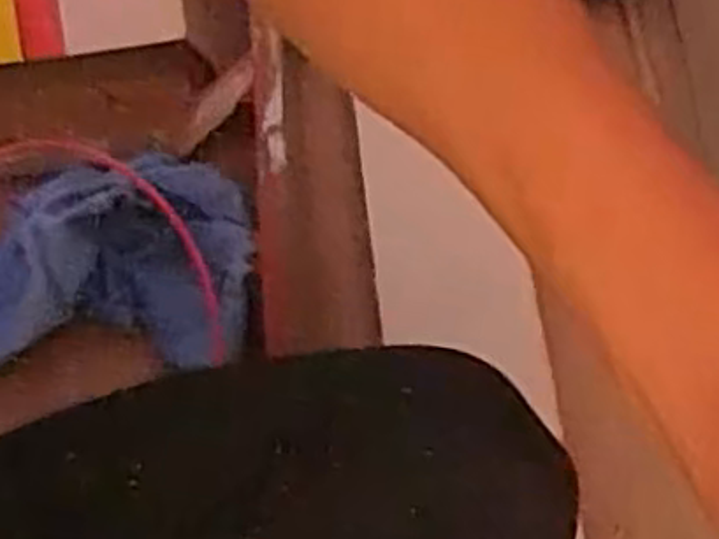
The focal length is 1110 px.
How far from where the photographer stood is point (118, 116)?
73.8 centimetres

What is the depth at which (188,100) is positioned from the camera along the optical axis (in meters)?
0.738

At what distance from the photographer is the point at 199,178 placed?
686 mm

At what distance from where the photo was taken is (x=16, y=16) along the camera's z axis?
0.695 metres

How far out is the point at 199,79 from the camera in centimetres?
73.9

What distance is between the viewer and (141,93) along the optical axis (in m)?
0.738

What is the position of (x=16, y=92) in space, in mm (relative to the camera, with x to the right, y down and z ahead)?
(-214, -109, 733)

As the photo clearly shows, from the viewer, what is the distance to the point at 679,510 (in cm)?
57.1

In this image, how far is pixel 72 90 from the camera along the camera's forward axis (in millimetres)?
735

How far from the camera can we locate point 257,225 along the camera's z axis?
68.5 centimetres

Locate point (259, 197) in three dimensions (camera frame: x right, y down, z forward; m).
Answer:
(-0.058, -0.041, 0.674)
